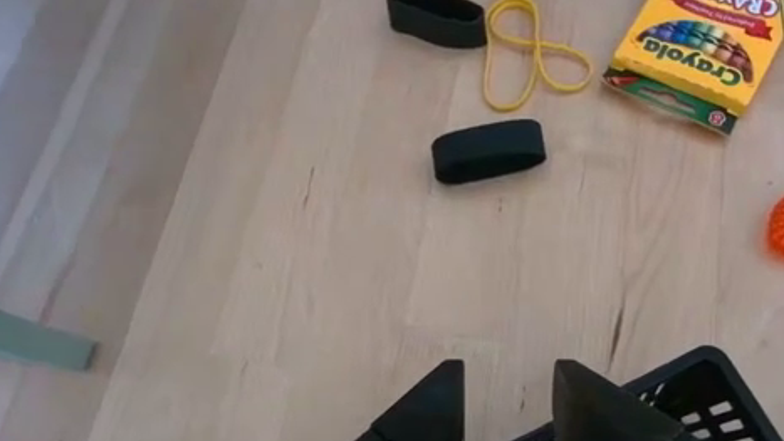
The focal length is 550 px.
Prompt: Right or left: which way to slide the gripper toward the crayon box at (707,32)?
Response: Right

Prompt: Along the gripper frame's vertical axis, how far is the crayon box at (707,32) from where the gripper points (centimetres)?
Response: 8.5 cm up

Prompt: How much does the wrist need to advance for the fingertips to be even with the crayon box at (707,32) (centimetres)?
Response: Approx. 20.9 cm

